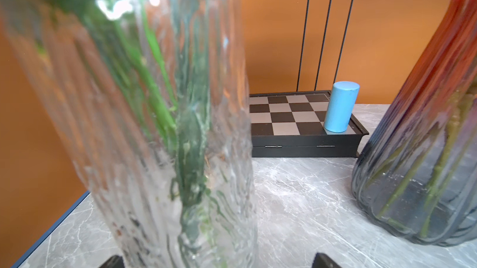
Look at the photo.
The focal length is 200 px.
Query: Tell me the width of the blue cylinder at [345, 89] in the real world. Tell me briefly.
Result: Edge to edge, the blue cylinder at [345, 89] spans 2.9 centimeters.
